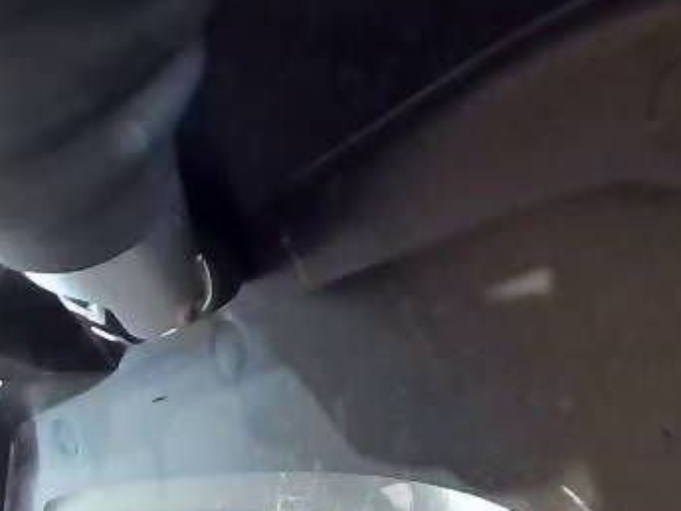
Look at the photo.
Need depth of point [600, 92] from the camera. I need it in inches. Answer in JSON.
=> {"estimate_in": 3.9}
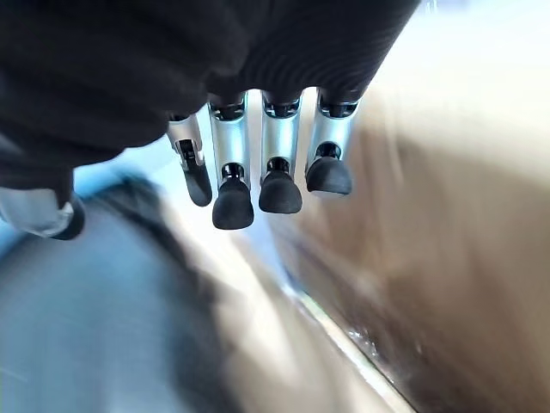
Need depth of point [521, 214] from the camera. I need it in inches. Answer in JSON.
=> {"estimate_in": 4.4}
